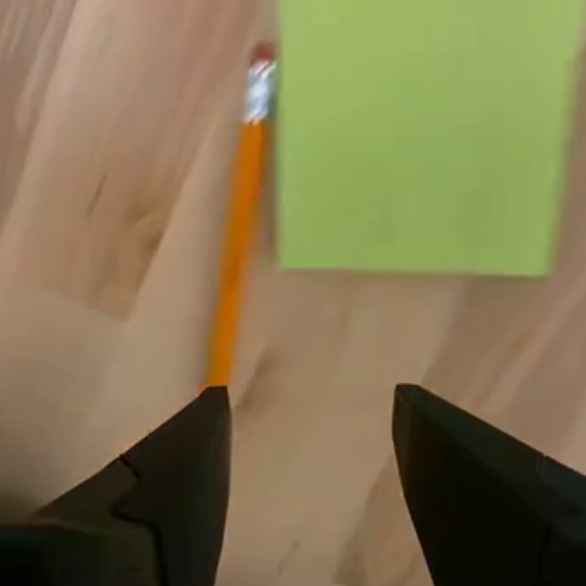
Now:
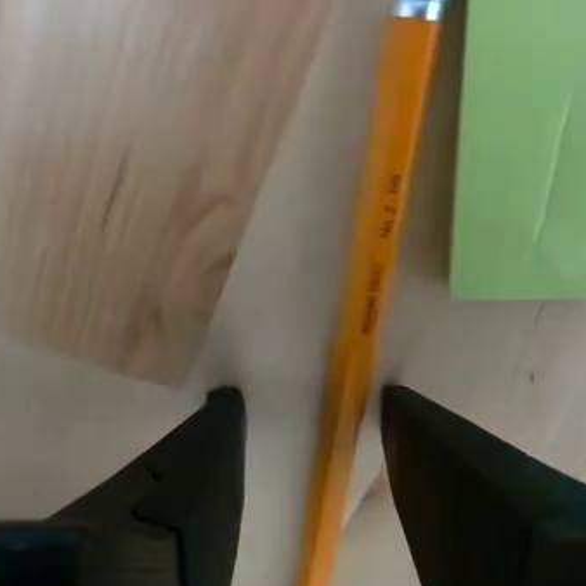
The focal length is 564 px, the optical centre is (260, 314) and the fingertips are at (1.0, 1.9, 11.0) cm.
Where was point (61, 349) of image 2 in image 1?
[55, 291]
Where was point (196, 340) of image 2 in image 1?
[136, 286]
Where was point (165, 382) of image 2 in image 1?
[117, 315]
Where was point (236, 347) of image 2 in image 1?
[159, 295]
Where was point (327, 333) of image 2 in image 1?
[211, 288]
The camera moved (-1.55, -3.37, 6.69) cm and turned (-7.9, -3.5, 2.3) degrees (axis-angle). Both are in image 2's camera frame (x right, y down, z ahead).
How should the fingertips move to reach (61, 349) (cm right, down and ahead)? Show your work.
Match in image 1: (55, 291)
Lens distortion: small
Corrected for the turn = (55, 291) rotated by (7.9, 3.5, -2.3) degrees = (88, 221)
Shift in y = 221 - 349 = -128 px
Pixels from centre = 221 - 314 = -93 px
Depth = (focal length × move down - pixels from centre × move ahead) / shift = (564 × (-3.37) - (-93) × 6.69) / (-128) = (-1900.68 - (-622.17)) / (-128) = -1278.51 / (-128) = 10.0 cm
Right of the camera = (x - centre x) × depth / focal length = (61 - 260) × 10.0 / 564 = -3.5 cm
Down from the camera = (y - centre y) × depth / focal length = (349 - 314) × 10.0 / 564 = 0.6 cm
From the fingertips = (right, down, depth) - fingertips = (-3.5, 0.6, 10.0) - (1.0, 1.9, 11.0) = (-4.5, -1.3, -1.0) cm
Is that point where the fingertips would close? maybe
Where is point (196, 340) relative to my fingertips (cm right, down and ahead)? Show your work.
Match in image 1: (136, 286)
Lens distortion: small
Corrected for the turn = (136, 286) rotated by (7.9, 3.5, -2.3) degrees = (167, 212)
Shift in y = 212 - 340 = -128 px
Pixels from centre = 212 - 314 = -102 px
Depth = (focal length × move down - pixels from centre × move ahead) / shift = (564 × (-3.37) - (-102) × 6.69) / (-128) = (-1900.68 - (-682.38)) / (-128) = -1218.3 / (-128) = 9.5 cm
Right of the camera = (x - centre x) × depth / focal length = (196 - 260) × 9.5 / 564 = -1.1 cm
Down from the camera = (y - centre y) × depth / focal length = (340 - 314) × 9.5 / 564 = 0.4 cm
From the fingertips = (right, down, depth) - fingertips = (-1.1, 0.4, 9.5) - (1.0, 1.9, 11.0) = (-2.1, -1.5, -1.5) cm
Is that point where the fingertips would close? no
